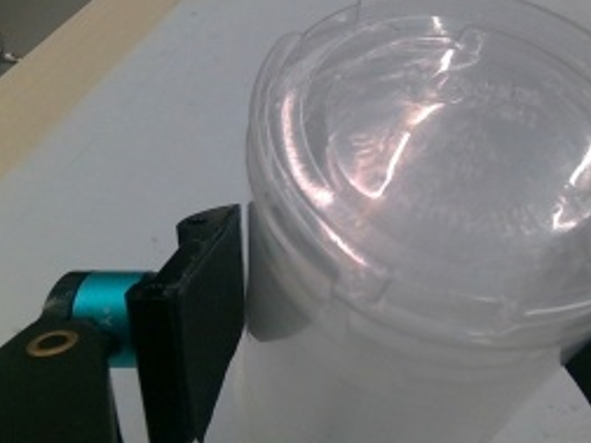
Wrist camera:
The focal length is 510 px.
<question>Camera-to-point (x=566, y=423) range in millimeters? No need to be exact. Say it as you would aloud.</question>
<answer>Two hundred fifteen millimetres</answer>
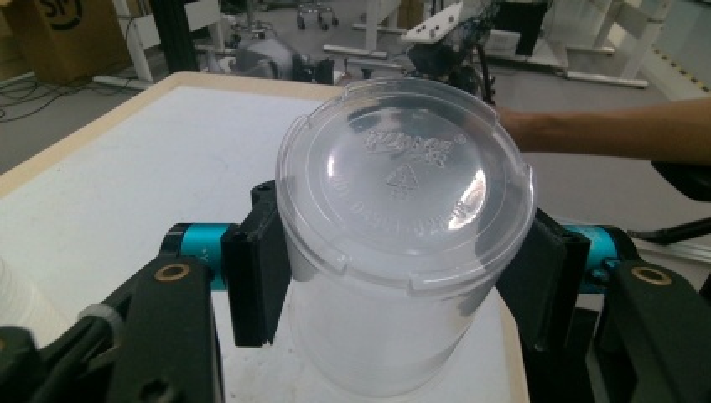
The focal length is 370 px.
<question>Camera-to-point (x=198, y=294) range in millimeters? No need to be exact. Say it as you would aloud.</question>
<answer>Sixty-two millimetres</answer>
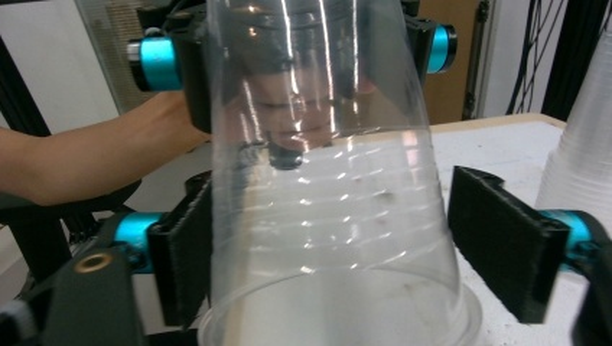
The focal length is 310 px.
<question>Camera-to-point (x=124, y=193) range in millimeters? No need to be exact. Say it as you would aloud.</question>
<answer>Four hundred twenty-eight millimetres</answer>
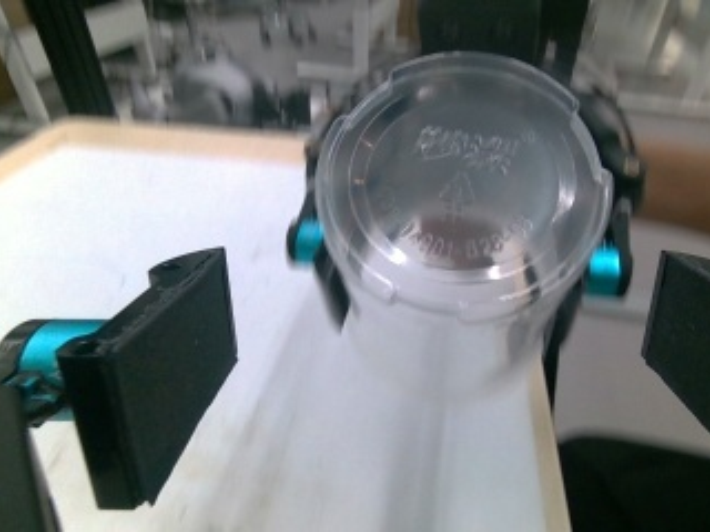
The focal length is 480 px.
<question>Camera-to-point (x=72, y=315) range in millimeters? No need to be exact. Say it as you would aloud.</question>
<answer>Three hundred sixty-one millimetres</answer>
